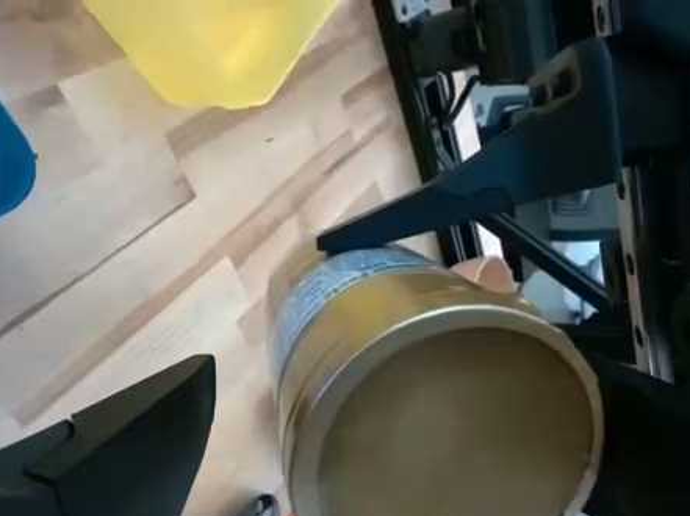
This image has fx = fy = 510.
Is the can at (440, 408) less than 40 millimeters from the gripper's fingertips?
Yes.

